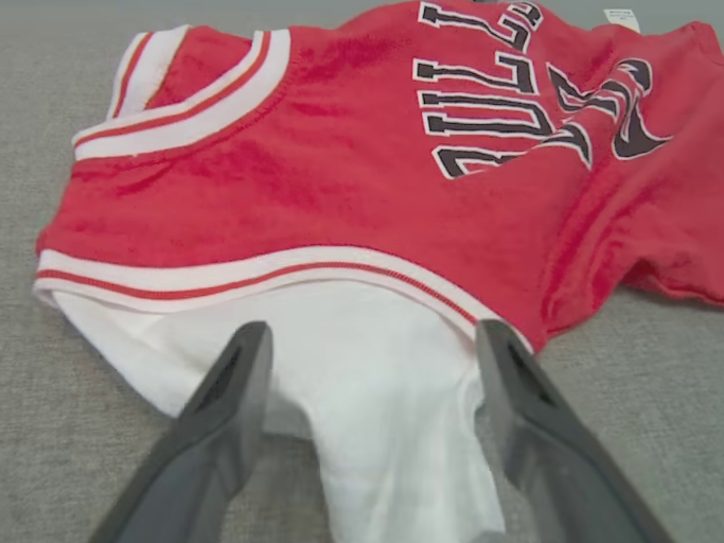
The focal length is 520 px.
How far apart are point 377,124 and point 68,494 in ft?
0.563

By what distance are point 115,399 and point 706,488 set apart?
7.02 inches

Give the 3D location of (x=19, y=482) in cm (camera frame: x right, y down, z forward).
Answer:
(-8.8, 5.4, 13.2)

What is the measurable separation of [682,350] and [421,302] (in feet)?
0.337

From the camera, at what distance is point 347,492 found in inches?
4.42

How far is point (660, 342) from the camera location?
180 millimetres

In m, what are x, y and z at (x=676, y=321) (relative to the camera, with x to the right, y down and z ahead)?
(0.117, 0.019, 0.187)

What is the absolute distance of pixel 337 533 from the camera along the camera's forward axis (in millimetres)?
111

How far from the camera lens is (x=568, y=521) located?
0.065 metres

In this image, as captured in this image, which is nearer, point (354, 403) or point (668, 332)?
point (354, 403)

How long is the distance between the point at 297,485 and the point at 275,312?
0.048m

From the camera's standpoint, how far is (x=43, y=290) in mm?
151

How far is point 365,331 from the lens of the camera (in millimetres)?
141

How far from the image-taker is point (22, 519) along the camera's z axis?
0.127 m

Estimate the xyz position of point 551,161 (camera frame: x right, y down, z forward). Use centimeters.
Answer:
(7.2, -4.1, 19.6)

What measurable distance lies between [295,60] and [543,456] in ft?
0.685

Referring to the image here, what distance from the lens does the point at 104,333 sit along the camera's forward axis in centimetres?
14.5

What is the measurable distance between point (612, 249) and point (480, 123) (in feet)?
0.265

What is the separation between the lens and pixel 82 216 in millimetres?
176

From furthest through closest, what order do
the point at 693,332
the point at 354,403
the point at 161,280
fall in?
the point at 693,332 → the point at 161,280 → the point at 354,403

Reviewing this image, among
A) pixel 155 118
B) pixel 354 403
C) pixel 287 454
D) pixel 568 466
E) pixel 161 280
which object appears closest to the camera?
pixel 568 466

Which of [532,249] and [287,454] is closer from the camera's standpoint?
[287,454]

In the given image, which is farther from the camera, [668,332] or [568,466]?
[668,332]
